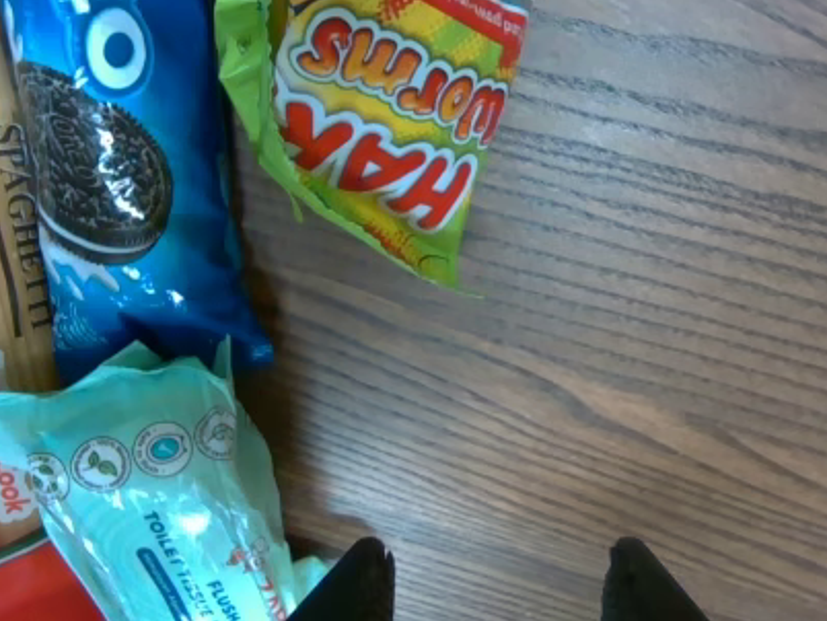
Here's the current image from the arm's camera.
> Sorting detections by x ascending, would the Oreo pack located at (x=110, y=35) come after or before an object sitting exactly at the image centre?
before
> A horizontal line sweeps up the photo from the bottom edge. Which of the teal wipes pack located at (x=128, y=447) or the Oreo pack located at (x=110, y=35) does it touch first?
the teal wipes pack
